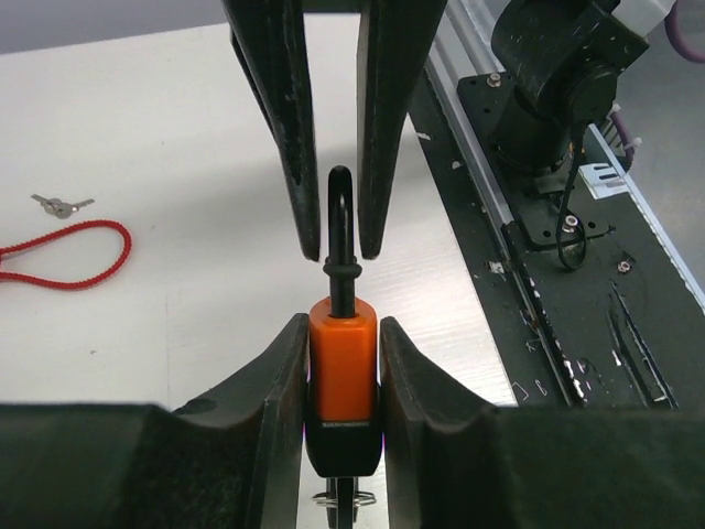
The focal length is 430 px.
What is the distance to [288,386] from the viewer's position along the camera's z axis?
8.9cm

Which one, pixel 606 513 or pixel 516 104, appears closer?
pixel 606 513

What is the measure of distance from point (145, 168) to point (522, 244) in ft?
1.117

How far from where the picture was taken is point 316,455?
0.113m

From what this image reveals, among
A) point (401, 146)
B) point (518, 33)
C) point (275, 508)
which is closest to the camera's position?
point (275, 508)

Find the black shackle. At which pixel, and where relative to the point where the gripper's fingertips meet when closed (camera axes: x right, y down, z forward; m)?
(339, 220), offset (0.000, -0.032, -0.032)

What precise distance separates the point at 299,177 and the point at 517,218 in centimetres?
29.6

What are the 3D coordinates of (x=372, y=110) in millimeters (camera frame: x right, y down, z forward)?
(4, -37, 98)

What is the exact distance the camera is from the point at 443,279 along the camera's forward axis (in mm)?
342

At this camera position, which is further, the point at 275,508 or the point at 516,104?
the point at 516,104

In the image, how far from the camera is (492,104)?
414 mm

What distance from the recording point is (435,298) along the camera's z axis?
334 mm

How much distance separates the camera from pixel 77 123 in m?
0.415

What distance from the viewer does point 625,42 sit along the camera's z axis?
26.1cm

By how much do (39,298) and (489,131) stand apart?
40.9 centimetres

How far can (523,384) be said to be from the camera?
1.047ft

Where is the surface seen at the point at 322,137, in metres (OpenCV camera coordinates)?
(-0.031, -0.127, 0.407)

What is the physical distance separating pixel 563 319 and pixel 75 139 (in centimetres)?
46.4
